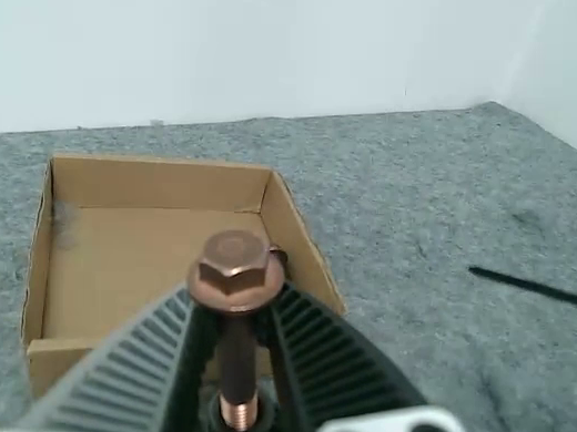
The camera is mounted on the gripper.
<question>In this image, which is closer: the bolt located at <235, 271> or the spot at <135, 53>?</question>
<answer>The bolt located at <235, 271>.</answer>
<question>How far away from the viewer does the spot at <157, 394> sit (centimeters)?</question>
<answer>8.2 centimeters.</answer>
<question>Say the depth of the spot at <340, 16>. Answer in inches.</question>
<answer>20.2 inches.</answer>
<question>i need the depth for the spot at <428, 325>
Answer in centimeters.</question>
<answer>33.8 centimeters.</answer>
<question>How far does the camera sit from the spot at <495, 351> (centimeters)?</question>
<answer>33.1 centimeters.</answer>
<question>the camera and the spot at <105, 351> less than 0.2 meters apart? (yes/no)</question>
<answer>Yes.</answer>
